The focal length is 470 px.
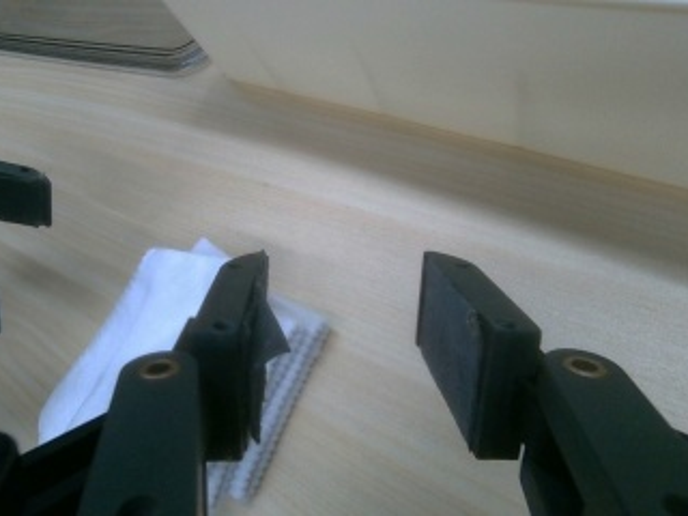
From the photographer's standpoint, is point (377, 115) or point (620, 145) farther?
point (377, 115)

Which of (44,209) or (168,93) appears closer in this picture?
(44,209)

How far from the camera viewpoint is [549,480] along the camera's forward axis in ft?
0.228

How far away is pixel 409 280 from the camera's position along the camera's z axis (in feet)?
0.577

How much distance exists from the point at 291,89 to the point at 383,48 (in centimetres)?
7.7

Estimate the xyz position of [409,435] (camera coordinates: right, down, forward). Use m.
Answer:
(0.021, 0.059, 0.158)

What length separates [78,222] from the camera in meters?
0.235

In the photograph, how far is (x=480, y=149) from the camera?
0.608 feet

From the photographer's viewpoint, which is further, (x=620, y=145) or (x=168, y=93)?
(x=168, y=93)

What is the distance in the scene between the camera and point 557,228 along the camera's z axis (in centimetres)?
16.7

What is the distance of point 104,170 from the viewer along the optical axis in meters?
0.243

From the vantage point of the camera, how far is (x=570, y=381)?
0.069 meters

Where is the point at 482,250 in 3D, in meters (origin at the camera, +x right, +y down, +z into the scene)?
(0.049, -0.003, 0.172)

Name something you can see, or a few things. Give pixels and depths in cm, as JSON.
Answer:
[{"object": "cloth", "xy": [153, 312], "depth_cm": 16.1}]

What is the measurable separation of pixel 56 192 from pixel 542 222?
244 mm

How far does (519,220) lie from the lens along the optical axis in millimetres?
172

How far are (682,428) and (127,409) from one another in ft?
0.490
